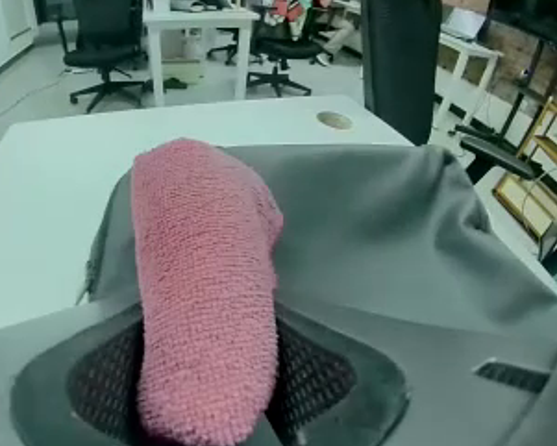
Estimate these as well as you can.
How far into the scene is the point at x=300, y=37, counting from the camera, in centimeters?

202.3 centimeters.

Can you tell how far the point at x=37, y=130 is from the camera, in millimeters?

283 millimeters.

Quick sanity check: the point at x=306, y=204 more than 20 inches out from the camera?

No.

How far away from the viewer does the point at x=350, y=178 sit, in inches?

7.5 inches.

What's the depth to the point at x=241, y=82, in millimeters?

1483 millimeters.

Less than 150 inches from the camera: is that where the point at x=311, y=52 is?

Yes.

